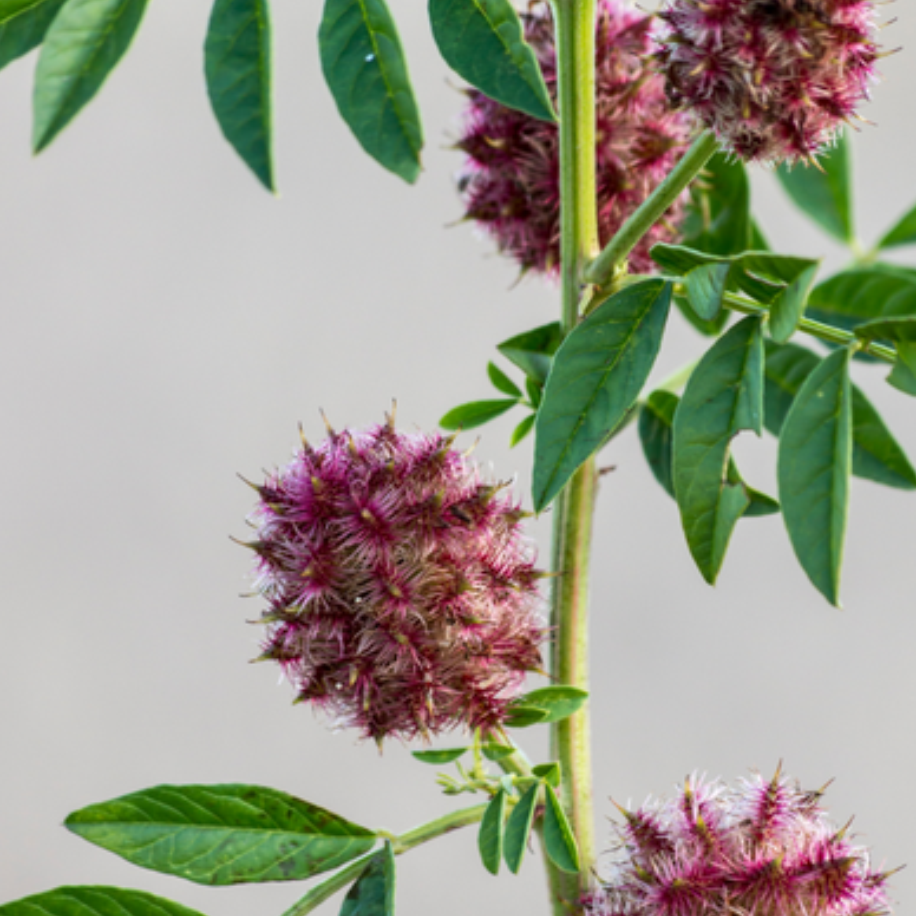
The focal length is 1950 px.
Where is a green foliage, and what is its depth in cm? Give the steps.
Location: (223, 834)
Opposite edges: (67, 822), (371, 843)
Size in the image = √((371 - 67)² + (843 - 822)²) = 305 px
Physical size ≈ 2.8 cm
Distance from the camera = focal length · physical size / size in the image = 1950 · 2.8 / 305 = 17.9 cm
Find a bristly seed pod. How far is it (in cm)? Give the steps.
Location: (397, 584)
Opposite edges: (305, 442), (482, 730)
Size in the image = √((482 - 305)² + (730 - 442)²) = 338 px
Physical size ≈ 3.0 cm
Distance from the camera = focal length · physical size / size in the image = 1950 · 3.0 / 338 = 17.3 cm
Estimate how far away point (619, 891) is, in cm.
17.3
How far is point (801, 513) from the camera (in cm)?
15.5
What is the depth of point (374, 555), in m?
0.170
